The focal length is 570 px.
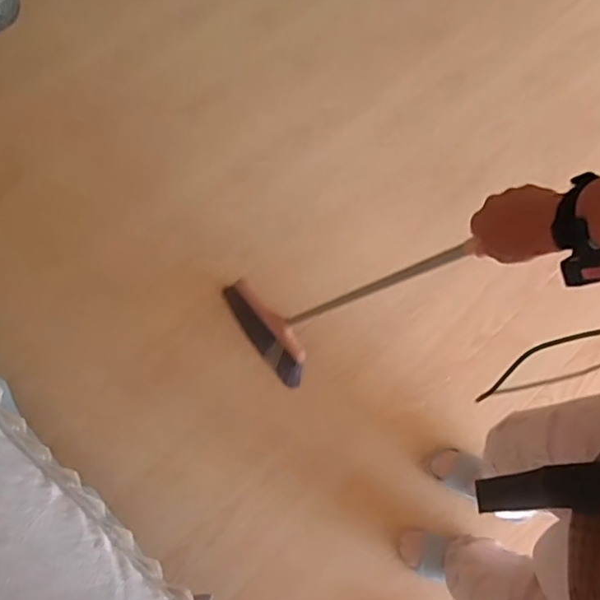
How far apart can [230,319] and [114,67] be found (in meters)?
0.766

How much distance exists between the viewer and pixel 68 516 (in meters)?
0.913

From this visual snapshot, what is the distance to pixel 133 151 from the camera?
1.483 m

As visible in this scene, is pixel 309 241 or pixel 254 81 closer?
pixel 309 241

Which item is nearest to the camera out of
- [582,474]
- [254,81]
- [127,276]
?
[582,474]

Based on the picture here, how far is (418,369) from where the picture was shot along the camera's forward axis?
1.346m

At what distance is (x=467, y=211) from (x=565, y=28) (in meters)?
0.655

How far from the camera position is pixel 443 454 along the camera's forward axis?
1239 mm

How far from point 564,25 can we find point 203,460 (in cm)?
157.2

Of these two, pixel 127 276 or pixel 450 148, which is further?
pixel 450 148

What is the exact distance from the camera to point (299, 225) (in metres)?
1.488

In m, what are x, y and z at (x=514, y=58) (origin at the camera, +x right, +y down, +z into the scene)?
(0.607, -0.664, 1.714)

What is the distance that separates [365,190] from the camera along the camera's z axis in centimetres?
154.7

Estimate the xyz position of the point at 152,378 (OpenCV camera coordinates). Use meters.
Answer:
(-0.342, 0.188, 1.298)

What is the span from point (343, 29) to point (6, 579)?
1596 millimetres

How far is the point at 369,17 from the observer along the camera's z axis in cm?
175.6

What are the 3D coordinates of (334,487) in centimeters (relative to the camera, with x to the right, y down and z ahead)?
(7.9, 43.4, 124.7)

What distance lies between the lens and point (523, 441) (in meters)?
0.729

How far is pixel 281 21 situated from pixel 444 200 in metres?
0.710

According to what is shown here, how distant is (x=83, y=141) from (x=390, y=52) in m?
0.887

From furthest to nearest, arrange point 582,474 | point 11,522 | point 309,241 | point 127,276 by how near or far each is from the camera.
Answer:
point 309,241, point 127,276, point 11,522, point 582,474

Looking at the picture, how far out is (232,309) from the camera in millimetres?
1377

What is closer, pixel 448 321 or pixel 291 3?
pixel 448 321
